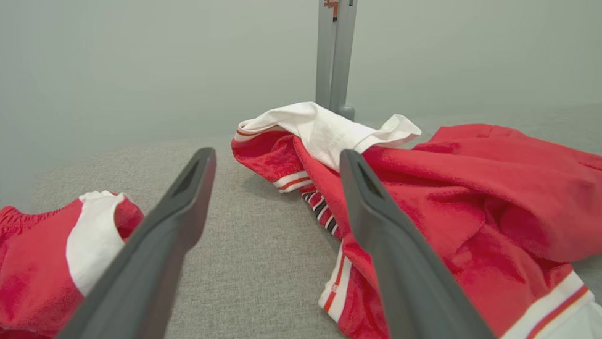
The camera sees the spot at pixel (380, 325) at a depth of 18.7 cm.
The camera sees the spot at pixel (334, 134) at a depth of 23.2 cm.
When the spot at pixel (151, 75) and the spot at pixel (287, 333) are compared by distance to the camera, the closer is the spot at pixel (287, 333).
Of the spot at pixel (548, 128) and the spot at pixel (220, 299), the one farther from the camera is the spot at pixel (548, 128).
